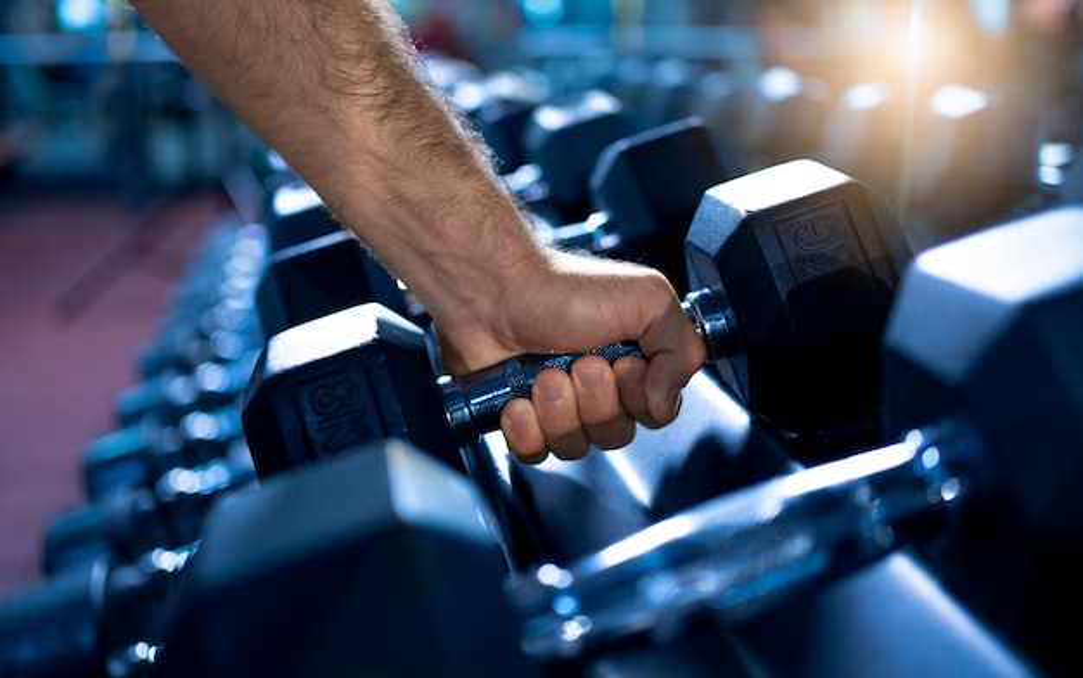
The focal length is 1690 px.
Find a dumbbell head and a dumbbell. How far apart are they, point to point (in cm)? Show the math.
Dumbbell head: at (800, 293), depth ≈ 66.3 cm
Dumbbell: at (398, 388), depth ≈ 65.4 cm
Gap across the image ≈ 16.1 cm
Depth gap = 66.3 − 65.4 = 0.9 cm
Straight-line distance = √(gap across the image² + depth gap²) = √(16.1² + 0.9²) = 16.1 cm
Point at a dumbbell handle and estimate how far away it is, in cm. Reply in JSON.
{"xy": [741, 547], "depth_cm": 48.3}
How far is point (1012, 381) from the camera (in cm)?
47.8
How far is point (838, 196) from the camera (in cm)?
67.4
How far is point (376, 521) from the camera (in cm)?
45.5
